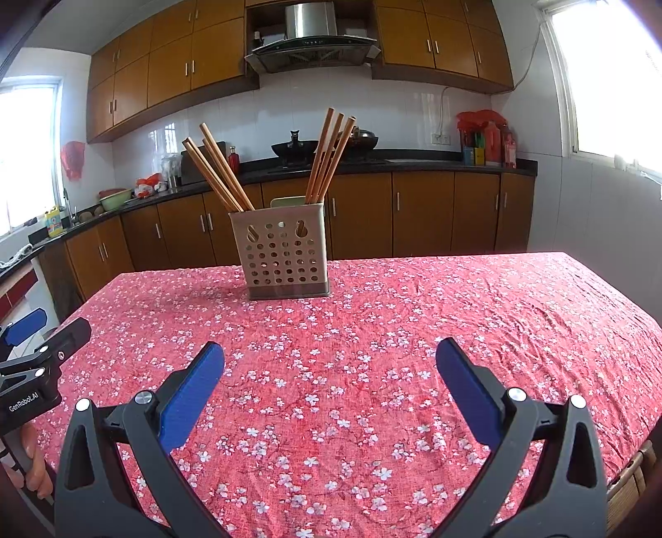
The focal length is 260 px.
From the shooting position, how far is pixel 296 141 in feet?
4.660

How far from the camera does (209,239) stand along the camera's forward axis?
4.951ft

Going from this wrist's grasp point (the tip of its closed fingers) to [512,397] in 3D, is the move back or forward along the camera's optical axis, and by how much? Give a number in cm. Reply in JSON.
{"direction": "back", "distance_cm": 7.0}

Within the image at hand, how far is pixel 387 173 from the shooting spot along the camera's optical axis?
1391 millimetres

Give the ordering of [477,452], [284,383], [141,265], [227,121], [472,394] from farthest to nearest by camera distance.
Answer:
[227,121], [141,265], [284,383], [477,452], [472,394]

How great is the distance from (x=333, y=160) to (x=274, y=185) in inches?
47.43

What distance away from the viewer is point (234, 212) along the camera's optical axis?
0.335 m

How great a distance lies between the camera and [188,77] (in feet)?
3.956

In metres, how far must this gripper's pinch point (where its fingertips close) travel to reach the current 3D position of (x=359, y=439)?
0.118

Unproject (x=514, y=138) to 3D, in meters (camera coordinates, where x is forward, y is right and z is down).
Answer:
(1.499, 1.515, -1.075)

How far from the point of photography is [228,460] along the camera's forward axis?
15.6 cm

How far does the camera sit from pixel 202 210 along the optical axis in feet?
4.679

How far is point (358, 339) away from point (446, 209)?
4.785ft

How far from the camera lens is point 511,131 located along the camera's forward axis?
140.3 cm

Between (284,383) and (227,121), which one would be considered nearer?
(284,383)

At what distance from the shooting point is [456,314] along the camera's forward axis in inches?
12.71

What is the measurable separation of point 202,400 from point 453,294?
14.88 inches

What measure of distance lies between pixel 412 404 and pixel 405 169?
1420 millimetres

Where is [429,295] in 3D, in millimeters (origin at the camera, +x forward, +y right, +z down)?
(376, 154, 41)

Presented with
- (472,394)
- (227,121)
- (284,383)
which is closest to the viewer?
(472,394)

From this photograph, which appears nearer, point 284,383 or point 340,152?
point 284,383

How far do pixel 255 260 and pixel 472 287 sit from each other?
0.354 meters

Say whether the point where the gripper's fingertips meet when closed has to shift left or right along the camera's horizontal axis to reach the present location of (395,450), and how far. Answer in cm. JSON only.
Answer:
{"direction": "right", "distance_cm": 5.1}

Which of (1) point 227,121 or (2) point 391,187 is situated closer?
(2) point 391,187

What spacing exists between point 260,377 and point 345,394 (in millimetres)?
92

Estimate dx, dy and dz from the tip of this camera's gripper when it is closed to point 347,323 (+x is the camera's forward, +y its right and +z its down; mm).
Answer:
(201, 21, 35)

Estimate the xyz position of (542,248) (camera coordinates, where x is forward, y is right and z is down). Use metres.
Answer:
(1.429, 1.590, -0.157)
